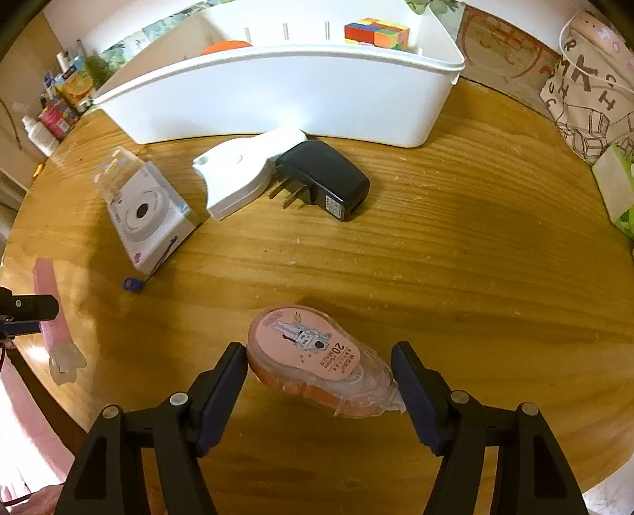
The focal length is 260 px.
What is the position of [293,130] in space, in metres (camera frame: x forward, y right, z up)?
(0.178, -0.018, 0.096)

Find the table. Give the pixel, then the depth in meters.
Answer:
(442, 255), 0.153 meters

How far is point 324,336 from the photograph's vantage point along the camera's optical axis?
11.2cm

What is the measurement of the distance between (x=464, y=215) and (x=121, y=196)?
0.890 feet

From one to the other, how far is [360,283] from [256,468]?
132 mm

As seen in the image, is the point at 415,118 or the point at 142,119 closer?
the point at 415,118

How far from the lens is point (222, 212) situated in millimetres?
165

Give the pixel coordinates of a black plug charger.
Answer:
(321, 180)

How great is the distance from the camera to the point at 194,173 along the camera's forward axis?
0.627ft

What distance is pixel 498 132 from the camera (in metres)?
0.19

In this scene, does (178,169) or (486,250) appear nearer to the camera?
(486,250)

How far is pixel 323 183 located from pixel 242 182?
0.174 ft

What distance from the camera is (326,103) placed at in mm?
154

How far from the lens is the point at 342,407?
9.7 cm

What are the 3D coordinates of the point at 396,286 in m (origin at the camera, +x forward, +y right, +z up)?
(0.148, 0.047, -0.017)

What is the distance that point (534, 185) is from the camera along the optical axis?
0.560 ft

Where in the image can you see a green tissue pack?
[630,201]

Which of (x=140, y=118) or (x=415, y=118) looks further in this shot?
(x=140, y=118)

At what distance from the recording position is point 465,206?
0.17 m

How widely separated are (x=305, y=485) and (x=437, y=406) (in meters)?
0.11

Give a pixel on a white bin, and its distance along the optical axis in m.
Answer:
[275,96], 0.153 m

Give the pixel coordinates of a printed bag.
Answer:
(589, 88)

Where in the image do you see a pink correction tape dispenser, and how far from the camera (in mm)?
(312,355), 105 mm
